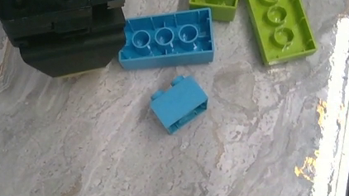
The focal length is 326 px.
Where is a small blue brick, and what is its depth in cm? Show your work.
Position in the image: (179, 103)
Edges: (157, 117), (200, 86)
Apparent size = √((200 - 157)² + (117 - 86)²) = 53 px
True size ≈ 3.3 cm
Depth = focal length × true size / apparent size = 326 × 3.3 / 53 = 20.3 cm
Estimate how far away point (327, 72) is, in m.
0.215
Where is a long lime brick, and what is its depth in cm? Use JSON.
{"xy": [277, 16], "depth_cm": 22.1}
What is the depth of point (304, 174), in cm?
20.6
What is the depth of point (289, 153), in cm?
21.1
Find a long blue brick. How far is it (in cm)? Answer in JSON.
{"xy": [167, 41], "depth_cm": 22.7}
